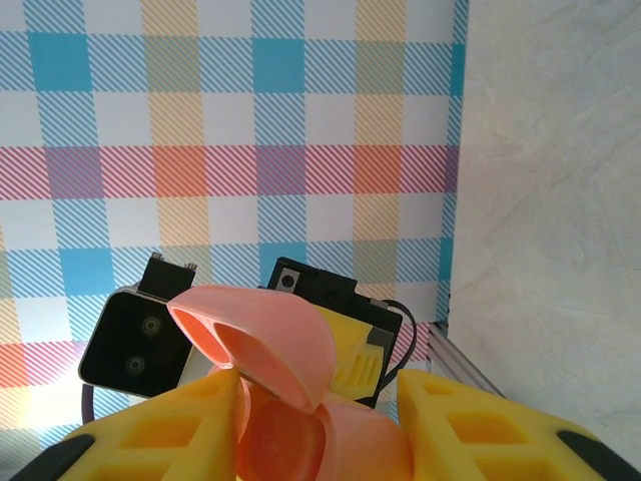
more distant: the surface at (x=299, y=459) or the surface at (x=453, y=107):
the surface at (x=453, y=107)
depth of the surface at (x=429, y=402):
0.07 meters
proximity winner the surface at (x=170, y=295) vs the surface at (x=32, y=388):
the surface at (x=170, y=295)
estimated depth of the surface at (x=499, y=303):
0.55 meters
estimated depth of the surface at (x=85, y=378):
0.16 meters
distance from the surface at (x=85, y=378) to the surface at (x=453, y=107):
0.72 meters
